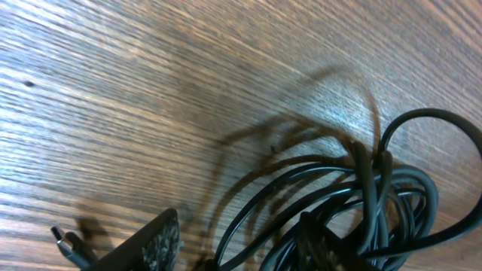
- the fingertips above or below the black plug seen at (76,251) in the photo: Above
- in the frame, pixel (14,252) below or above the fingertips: Below
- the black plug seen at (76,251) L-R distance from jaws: Left 0.06 m
